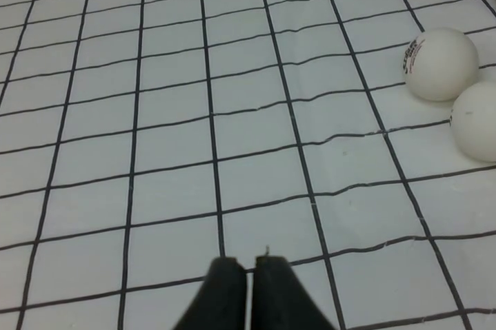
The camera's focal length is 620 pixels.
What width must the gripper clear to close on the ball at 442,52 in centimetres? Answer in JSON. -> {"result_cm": 4.0}
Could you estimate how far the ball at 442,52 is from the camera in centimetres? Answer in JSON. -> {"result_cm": 34.7}
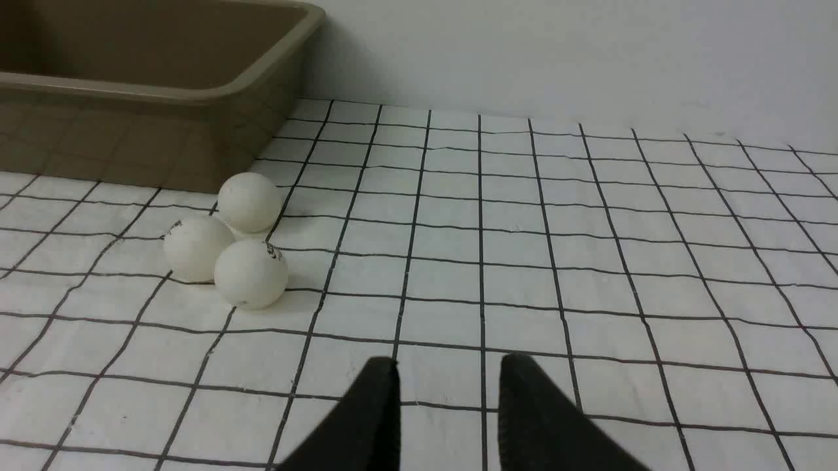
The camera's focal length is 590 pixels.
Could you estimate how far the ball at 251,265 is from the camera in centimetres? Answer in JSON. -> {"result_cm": 32.4}
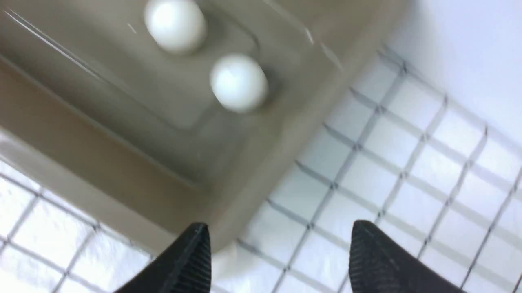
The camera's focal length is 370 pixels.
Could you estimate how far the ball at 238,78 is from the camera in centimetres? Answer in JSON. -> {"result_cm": 25.9}
